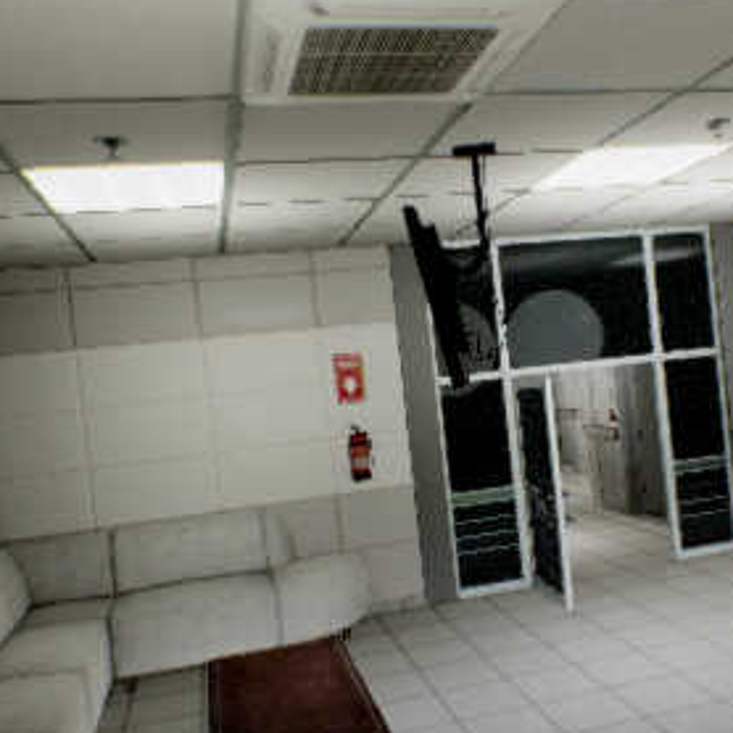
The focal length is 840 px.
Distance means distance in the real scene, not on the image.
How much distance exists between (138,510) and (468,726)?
351cm

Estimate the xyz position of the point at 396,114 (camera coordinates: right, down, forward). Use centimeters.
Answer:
(15, -112, 381)

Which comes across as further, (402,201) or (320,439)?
(320,439)

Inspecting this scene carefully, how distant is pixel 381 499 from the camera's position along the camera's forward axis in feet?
24.9

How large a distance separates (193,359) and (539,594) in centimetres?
370

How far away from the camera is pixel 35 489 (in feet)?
23.3

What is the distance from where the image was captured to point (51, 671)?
511 centimetres

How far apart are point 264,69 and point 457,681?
14.0 ft

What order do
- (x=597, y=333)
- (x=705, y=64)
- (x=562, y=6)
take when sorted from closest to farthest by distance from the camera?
(x=562, y=6)
(x=705, y=64)
(x=597, y=333)

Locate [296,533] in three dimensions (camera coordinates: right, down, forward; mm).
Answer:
(-580, 1477, 7443)

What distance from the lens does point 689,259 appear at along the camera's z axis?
8.24 meters

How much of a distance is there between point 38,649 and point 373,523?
119 inches

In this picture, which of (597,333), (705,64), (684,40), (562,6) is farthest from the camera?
(597,333)

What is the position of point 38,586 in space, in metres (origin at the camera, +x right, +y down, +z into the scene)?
(-2.52, 1.73, 6.78)

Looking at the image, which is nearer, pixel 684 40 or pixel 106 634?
pixel 684 40

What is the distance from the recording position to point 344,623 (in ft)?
22.2

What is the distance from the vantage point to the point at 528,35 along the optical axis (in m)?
2.89

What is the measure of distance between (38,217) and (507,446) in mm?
4500

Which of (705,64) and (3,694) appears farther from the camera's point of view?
(3,694)

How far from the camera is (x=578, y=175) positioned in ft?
17.8

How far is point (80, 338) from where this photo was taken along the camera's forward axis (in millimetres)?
7185

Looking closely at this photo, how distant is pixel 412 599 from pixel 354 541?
2.50ft

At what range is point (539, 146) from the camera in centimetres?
458
